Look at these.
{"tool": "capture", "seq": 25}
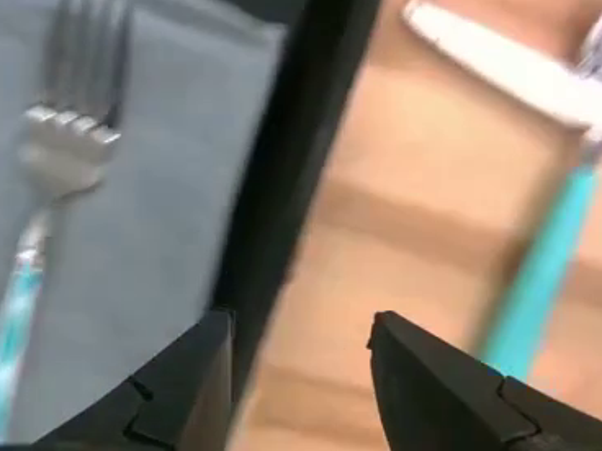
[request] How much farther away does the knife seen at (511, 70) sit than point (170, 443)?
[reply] around 15.6cm
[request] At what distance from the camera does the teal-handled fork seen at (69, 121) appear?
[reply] around 17.5cm
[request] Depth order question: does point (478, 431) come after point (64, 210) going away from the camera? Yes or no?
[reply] no
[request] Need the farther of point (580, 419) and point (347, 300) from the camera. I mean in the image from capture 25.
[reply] point (347, 300)
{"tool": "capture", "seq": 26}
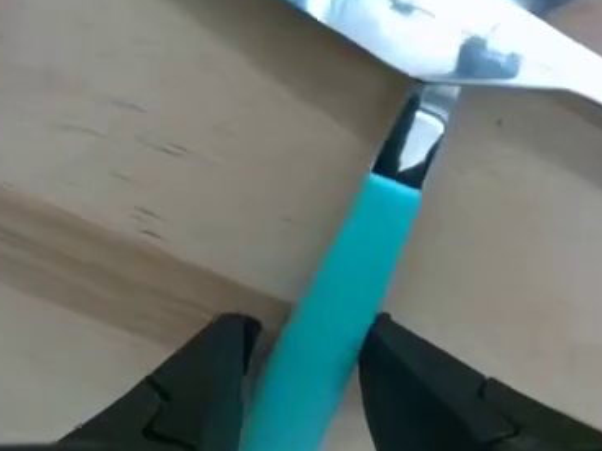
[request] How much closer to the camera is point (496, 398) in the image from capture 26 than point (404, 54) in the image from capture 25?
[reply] 13.6cm
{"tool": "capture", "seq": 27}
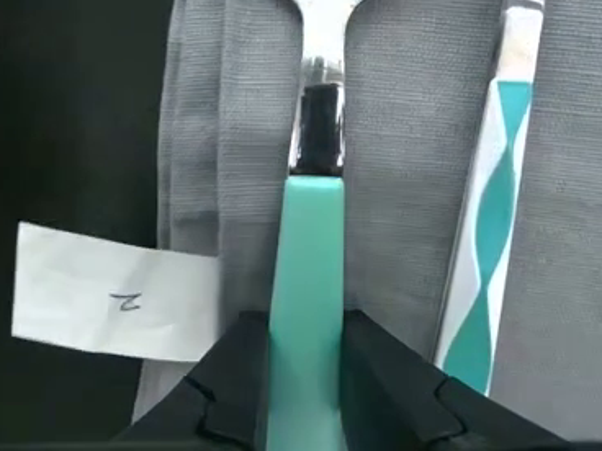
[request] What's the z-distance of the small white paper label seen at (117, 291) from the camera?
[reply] around 10.2cm
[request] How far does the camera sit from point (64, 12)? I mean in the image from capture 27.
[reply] around 10.6cm
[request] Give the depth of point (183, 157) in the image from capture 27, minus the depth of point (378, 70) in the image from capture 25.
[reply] -10.5cm
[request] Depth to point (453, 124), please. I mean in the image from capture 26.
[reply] around 8.7cm
